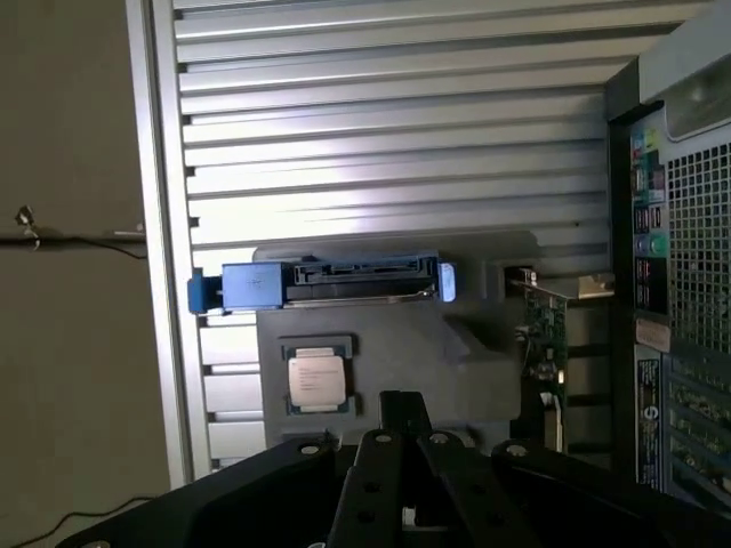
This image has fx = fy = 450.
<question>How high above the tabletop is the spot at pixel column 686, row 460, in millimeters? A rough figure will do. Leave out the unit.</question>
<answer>48</answer>
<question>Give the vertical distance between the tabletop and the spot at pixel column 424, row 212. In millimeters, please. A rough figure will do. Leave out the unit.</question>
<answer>0</answer>
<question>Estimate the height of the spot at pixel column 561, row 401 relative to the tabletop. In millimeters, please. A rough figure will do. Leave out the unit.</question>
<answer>78</answer>
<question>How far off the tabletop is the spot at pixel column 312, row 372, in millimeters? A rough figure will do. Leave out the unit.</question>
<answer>22</answer>
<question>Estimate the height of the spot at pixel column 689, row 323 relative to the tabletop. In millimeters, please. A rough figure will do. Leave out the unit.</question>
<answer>76</answer>
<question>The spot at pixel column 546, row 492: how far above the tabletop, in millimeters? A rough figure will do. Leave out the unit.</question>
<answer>250</answer>
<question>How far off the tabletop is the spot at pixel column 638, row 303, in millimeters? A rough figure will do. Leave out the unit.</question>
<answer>25</answer>
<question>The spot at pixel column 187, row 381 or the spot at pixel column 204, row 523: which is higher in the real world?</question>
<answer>spot at pixel column 204, row 523</answer>
